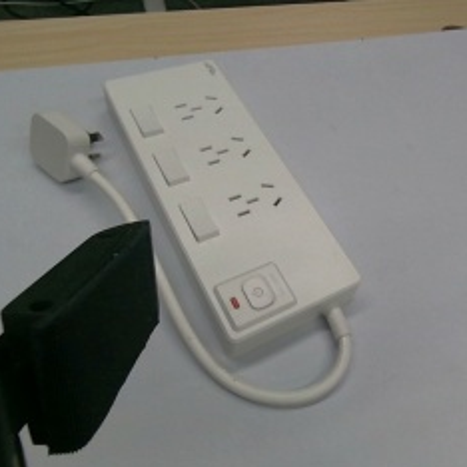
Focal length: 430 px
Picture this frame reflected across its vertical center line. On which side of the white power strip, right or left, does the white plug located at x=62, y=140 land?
Right

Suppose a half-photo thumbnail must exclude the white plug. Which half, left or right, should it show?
Right

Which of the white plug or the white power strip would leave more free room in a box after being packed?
The white plug

